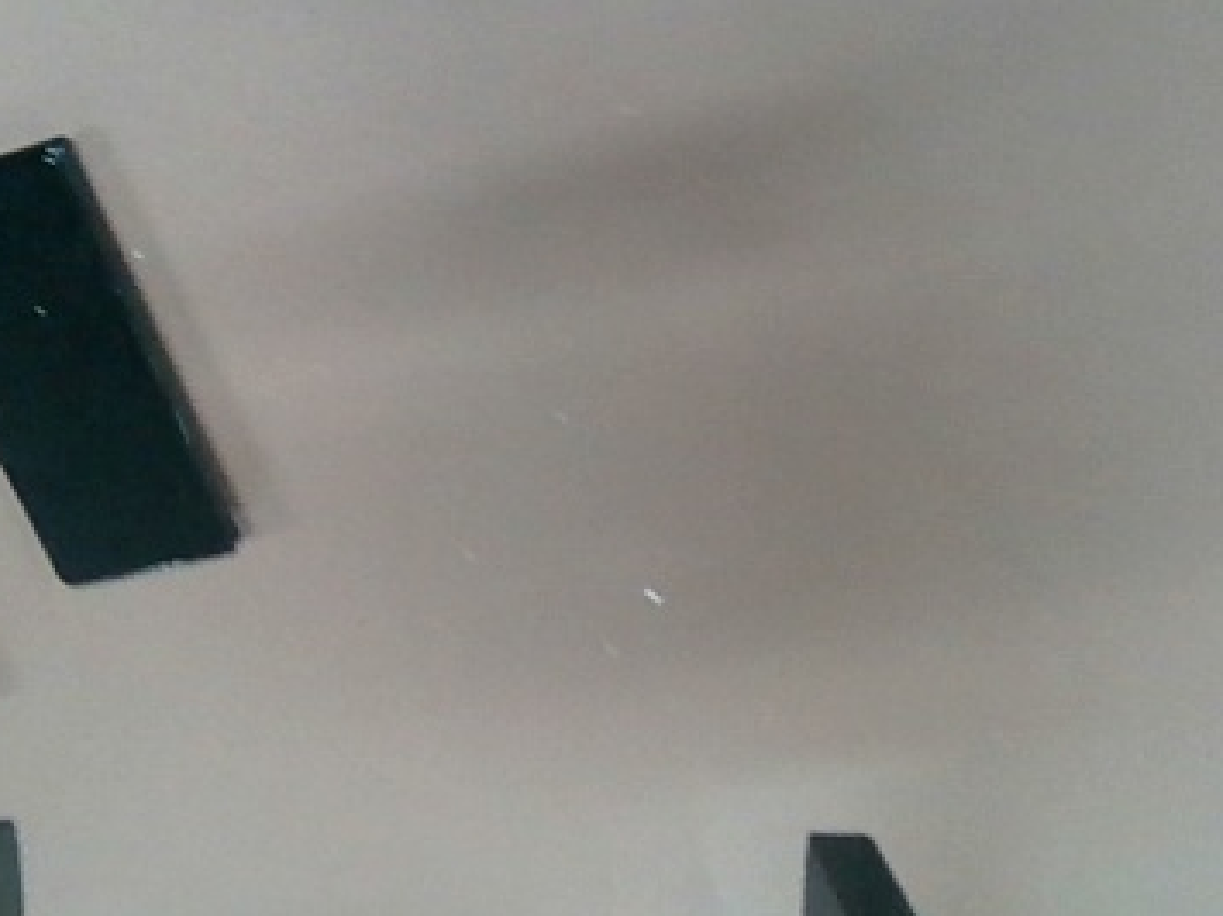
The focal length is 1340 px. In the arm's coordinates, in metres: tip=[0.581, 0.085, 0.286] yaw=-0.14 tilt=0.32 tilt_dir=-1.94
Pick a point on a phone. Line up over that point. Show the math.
Phone: at (56, 359)
Where the gripper would land: (538, 185)
Offset right in the image ≈ -0.167 m
Offset up in the image ≈ -0.064 m
Image right, in the arm's axes = (cos(yaw), sin(yaw)) = (cos(-0.14), sin(-0.14)) = (0.990, -0.140)
Image up, in the arm's axes = (-sin(yaw), cos(yaw)) = (0.140, 0.990)
Move = offset right × image right + offset up × image up = -0.167 × (0.990, -0.140) + (-0.064) × (0.140, 0.990) = (-0.174, -0.040) m
New position = tip + move = (0.581, 0.085) + (-0.174, -0.040) = (0.407, 0.045) m
Length of the move = √((-0.174)² + (-0.040)²) = 0.179 m
Lined up before moving (within 0.02 m)? 0.179 ≥ 0.02, so no
